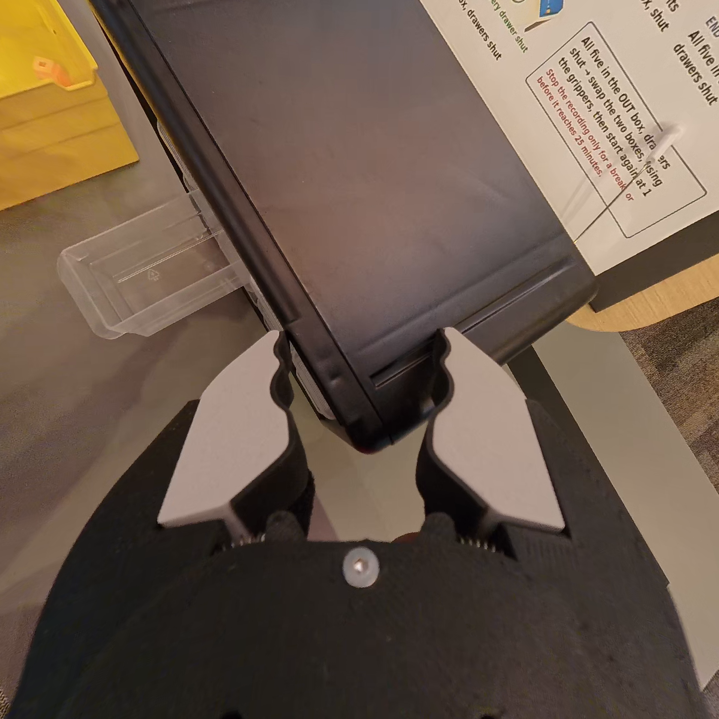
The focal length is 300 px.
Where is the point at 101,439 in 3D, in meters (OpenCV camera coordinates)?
(-0.248, 0.077, 0.290)

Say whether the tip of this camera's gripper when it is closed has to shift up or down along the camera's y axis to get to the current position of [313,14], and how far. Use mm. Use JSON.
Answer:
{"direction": "up", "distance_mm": 167}

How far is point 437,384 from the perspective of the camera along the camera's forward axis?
0.106 meters

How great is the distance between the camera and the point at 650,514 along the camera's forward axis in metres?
0.397

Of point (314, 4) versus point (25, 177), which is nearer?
point (314, 4)

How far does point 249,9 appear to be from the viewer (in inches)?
5.80

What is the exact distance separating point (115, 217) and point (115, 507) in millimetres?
385

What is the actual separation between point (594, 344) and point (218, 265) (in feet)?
1.654

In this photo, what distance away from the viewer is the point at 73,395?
29.1 cm

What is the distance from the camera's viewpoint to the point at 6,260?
29.7 cm

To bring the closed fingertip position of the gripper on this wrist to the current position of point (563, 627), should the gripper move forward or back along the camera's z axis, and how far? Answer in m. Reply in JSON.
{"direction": "back", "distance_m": 0.100}

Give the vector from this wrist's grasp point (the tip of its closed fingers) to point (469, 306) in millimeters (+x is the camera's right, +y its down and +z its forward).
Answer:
(53, -15, 3)

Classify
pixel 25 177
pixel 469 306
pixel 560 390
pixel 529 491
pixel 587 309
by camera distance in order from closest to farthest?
pixel 529 491 < pixel 469 306 < pixel 587 309 < pixel 25 177 < pixel 560 390

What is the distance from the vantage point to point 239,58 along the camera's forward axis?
0.466 feet

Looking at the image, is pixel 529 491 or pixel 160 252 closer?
pixel 529 491

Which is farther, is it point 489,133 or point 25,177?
point 25,177

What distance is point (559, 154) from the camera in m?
0.203

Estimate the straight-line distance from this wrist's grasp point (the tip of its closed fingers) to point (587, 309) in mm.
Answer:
183

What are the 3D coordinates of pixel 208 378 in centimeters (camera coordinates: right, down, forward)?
(-15.9, 2.0, 31.8)

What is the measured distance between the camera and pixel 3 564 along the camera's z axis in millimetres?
260

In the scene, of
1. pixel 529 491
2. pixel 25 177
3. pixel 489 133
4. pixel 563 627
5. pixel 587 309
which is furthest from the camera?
pixel 25 177

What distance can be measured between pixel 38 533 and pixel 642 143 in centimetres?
54.9

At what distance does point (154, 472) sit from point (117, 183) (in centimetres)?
40.6

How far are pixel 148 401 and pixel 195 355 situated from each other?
63 millimetres

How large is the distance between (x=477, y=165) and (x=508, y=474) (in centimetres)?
16.2

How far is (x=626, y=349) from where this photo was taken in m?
0.433

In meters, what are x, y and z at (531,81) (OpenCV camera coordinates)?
(0.115, -0.185, 0.200)
